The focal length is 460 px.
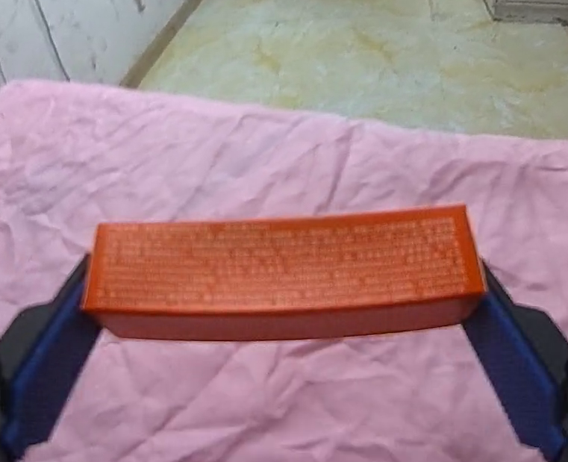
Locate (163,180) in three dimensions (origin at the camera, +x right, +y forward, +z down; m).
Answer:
(-0.067, 0.246, -0.026)

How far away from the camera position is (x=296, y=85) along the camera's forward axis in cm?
155.5

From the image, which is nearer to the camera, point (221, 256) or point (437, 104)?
point (221, 256)

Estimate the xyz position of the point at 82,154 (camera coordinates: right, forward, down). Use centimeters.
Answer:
(-12.9, 27.2, -4.5)

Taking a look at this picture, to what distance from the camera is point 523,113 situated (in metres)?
1.283

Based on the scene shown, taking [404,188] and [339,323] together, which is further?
[404,188]

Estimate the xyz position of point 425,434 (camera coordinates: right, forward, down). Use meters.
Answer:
(0.048, 0.146, 0.074)

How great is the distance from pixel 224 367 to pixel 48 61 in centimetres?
138.9

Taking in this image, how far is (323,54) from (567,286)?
1653mm

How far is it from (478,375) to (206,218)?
0.144 meters

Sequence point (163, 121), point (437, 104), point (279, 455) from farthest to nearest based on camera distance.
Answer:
1. point (437, 104)
2. point (163, 121)
3. point (279, 455)

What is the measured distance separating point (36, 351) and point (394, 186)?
177mm

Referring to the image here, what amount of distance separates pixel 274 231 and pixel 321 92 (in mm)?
1484

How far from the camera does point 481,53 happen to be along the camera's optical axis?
4.937 feet

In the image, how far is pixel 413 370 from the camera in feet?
0.531

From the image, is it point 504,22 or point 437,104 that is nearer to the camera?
point 437,104

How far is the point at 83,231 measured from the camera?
0.763 feet

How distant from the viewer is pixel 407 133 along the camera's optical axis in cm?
23.6

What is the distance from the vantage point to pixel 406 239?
0.099 meters

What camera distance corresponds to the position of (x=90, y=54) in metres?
1.428

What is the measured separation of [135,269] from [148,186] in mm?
156

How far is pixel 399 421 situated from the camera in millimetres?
151

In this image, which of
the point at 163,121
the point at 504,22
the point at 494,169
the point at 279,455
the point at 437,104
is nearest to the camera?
the point at 279,455
